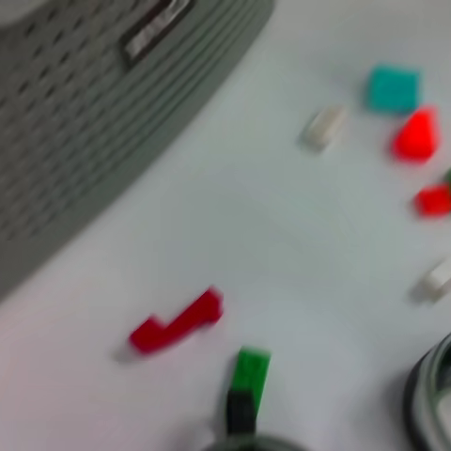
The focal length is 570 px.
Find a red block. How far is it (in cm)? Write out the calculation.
Location: (178, 321)
Edge pixels: (130, 346), (222, 300)
Size in pixels = √((222 - 130)² + (346 - 300)²) = 103 px
Physical size ≈ 5.0 cm
Depth = focal length × physical size / size in pixels = 570 × 5.0 / 103 = 27.7 cm
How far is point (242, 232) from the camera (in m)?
0.331
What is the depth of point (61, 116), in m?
0.236
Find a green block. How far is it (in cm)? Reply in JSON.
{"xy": [251, 369], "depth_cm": 28.3}
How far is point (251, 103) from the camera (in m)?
0.383
